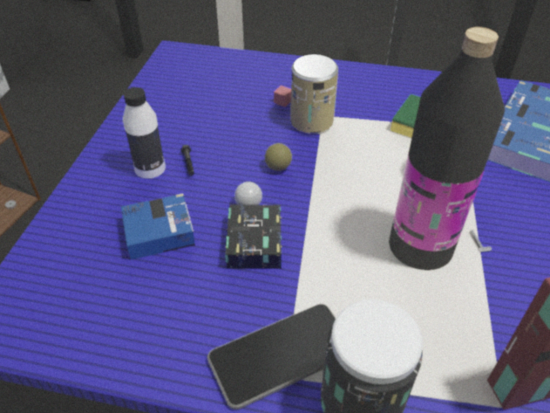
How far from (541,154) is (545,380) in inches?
15.88

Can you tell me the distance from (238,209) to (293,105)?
0.236 m

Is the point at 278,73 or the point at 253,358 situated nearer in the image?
the point at 253,358

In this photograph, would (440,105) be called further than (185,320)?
No

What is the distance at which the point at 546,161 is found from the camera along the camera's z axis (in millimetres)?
830

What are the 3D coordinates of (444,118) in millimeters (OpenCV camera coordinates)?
(173, -90, 563)

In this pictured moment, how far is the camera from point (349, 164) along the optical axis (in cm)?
87.2

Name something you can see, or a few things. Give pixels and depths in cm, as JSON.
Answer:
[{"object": "bottle", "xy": [447, 155], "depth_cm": 58.8}, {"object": "bolt", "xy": [187, 158], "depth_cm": 86.5}, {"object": "jar", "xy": [370, 361], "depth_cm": 48.4}, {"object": "ball", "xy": [247, 194], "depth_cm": 77.6}]

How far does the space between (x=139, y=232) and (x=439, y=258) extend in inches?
15.50

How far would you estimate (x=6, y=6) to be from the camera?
7.971ft

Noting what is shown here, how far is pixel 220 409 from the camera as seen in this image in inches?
23.31

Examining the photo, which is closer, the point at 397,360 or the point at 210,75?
the point at 397,360

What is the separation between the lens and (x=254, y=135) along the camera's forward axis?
0.926 m

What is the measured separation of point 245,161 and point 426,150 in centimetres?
35.2

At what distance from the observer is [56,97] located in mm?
2436

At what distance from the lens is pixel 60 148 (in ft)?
7.167

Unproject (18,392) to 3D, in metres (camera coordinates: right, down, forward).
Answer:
(-0.685, 0.496, 1.467)

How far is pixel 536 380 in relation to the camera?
1.805 feet
